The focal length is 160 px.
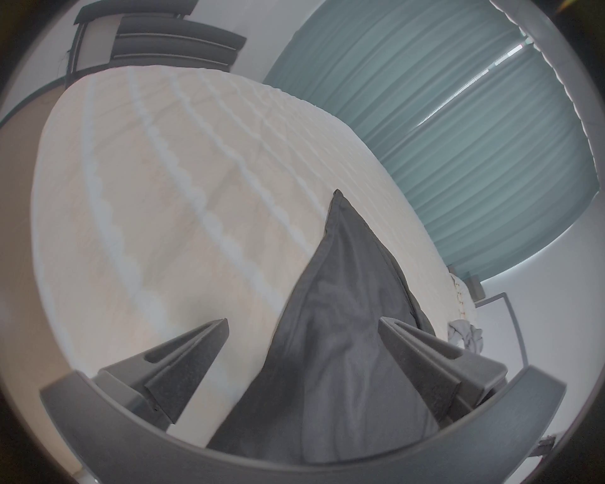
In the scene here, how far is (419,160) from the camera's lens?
1127mm

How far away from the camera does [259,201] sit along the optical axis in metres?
0.178

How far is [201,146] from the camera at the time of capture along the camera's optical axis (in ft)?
0.520

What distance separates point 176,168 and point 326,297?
0.671 feet

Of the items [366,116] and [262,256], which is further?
[366,116]

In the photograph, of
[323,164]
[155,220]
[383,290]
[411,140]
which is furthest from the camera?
[411,140]

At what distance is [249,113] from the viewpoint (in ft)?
0.862

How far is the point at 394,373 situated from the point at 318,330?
0.165 m

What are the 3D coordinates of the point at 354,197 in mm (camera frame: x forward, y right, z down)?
(357, 122, -102)

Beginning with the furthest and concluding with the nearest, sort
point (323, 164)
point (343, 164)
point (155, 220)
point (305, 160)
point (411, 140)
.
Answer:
point (411, 140) → point (343, 164) → point (323, 164) → point (305, 160) → point (155, 220)

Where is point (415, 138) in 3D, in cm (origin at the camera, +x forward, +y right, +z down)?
(106.3, 96.0, -87.6)

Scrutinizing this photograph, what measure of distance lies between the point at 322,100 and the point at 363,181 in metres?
1.481

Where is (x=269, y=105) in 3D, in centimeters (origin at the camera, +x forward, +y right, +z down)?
(34.2, -8.2, -35.2)

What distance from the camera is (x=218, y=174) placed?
15.7 centimetres

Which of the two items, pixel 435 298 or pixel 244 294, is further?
pixel 435 298

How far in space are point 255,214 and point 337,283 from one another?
124 mm

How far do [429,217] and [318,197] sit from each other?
157.0 cm

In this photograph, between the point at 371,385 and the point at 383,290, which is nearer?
the point at 371,385

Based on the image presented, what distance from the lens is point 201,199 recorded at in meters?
0.134

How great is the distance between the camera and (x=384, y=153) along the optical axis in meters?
1.260

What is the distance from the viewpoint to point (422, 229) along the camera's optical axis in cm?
88.3

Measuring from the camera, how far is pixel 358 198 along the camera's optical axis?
1.216 feet

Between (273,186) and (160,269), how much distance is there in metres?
0.158
